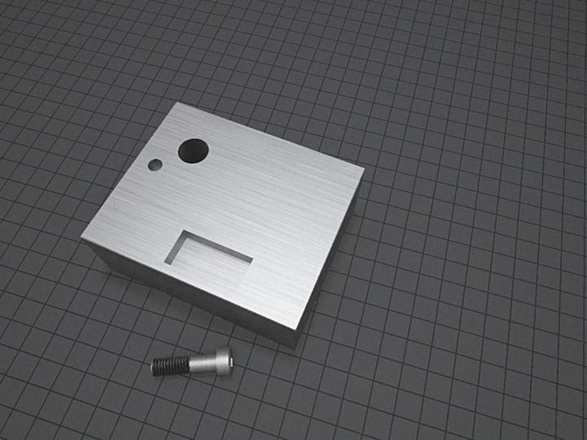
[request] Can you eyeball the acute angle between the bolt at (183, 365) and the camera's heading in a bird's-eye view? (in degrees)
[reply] 84
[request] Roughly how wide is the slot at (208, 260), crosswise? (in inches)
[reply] 0.8
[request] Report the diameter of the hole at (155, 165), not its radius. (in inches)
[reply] 0.3
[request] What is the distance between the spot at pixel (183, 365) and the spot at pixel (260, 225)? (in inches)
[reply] 3.4
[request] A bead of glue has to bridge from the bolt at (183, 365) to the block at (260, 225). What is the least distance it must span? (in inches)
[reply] 0.6
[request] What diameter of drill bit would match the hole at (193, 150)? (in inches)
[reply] 0.7
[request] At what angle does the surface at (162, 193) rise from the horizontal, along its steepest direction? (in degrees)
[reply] 0
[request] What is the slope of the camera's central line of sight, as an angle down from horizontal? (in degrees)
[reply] 63
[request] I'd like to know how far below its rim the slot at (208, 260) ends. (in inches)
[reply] 0.4
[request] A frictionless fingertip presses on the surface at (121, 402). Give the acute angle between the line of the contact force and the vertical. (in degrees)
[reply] 0
